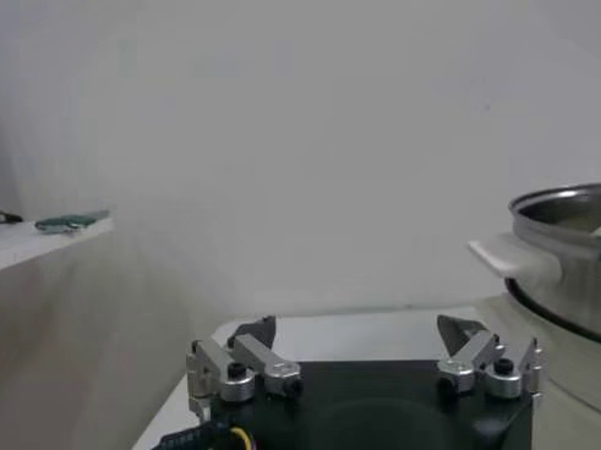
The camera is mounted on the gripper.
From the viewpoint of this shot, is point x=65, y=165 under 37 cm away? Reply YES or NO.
NO.

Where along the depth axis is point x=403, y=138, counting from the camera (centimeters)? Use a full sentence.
The z-distance from the camera to point x=403, y=138 is 62.5 cm.

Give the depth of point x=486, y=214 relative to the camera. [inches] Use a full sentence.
In this image, the depth of point x=486, y=214 is roughly 24.8 in.

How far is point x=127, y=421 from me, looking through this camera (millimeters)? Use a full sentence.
In this image, the depth of point x=127, y=421 is roughly 804 mm.

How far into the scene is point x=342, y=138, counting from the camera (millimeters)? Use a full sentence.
The camera is separated from point x=342, y=138 by 638 mm.

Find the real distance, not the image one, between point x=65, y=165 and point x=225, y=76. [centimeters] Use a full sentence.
Taking depth into account, point x=65, y=165 and point x=225, y=76 are 31.6 cm apart.

